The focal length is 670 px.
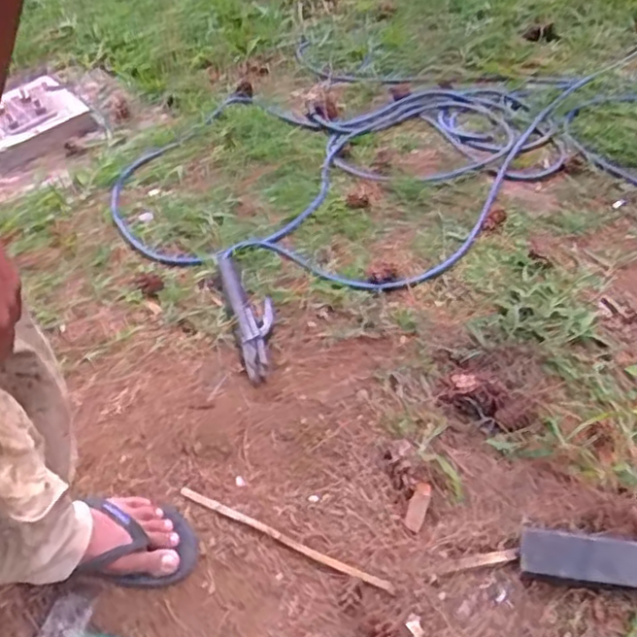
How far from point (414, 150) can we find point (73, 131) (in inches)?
32.04

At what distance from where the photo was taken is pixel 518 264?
1.180m

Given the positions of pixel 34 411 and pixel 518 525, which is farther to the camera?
pixel 518 525

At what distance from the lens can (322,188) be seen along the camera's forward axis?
1375 mm

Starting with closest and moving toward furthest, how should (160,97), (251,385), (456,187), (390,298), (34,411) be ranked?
(34,411) → (251,385) → (390,298) → (456,187) → (160,97)

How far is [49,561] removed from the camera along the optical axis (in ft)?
2.538

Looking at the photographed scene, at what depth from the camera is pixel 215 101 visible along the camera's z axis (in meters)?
1.617

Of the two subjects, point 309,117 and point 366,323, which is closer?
point 366,323

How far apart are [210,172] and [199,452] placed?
71.5cm

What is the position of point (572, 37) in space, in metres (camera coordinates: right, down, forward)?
(0.611, -0.677, 1.631)

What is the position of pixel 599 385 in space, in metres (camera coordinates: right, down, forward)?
(0.431, 0.102, 1.030)

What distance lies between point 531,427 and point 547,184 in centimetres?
59.3

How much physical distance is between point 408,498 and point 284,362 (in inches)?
11.79

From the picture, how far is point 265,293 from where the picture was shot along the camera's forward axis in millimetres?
1156

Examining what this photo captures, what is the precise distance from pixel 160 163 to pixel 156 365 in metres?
0.606

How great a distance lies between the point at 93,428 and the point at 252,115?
2.851 feet

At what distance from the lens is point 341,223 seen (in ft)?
4.270

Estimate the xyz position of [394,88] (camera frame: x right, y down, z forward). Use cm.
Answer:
(18.3, -55.3, 162.2)

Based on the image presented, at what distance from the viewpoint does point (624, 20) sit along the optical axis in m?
1.616

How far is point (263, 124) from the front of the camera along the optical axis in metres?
1.531

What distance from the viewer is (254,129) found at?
4.962 feet

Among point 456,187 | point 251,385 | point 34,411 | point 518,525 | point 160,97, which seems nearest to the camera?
point 34,411

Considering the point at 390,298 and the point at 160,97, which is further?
the point at 160,97
